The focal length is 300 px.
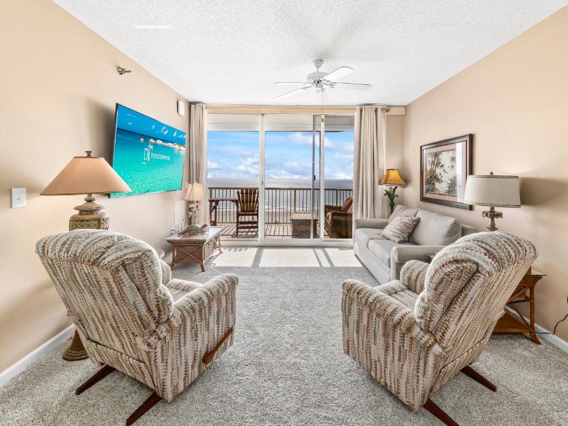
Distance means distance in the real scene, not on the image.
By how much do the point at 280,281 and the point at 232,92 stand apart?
281 cm

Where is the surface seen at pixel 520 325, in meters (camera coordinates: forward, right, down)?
(2.28, 1.85, 0.88)

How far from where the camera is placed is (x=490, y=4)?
2.14 metres

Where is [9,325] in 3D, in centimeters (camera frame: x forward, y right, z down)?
(183, -168, 69)

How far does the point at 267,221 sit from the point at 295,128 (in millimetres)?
2265

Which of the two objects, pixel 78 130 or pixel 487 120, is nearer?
pixel 78 130

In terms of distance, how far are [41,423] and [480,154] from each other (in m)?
4.05

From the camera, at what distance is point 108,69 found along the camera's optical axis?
2.81 metres

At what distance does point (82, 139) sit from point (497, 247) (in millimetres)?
2977

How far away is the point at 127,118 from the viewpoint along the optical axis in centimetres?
288

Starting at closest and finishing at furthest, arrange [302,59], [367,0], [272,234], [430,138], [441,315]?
1. [441,315]
2. [367,0]
3. [302,59]
4. [430,138]
5. [272,234]

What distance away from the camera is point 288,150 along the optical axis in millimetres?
5437

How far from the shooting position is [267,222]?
6725 millimetres

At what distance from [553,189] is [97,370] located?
3462 mm

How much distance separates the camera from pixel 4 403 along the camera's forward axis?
1595 millimetres

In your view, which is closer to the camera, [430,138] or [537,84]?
[537,84]

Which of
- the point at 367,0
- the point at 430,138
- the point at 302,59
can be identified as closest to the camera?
the point at 367,0

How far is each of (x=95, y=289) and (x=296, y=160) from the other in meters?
4.43

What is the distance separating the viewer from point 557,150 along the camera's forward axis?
7.20ft

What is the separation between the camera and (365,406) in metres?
1.55

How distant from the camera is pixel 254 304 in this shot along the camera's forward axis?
2.86 meters

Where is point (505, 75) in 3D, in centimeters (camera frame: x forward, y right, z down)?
(272, 206, -128)

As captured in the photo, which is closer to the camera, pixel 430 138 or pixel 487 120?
pixel 487 120
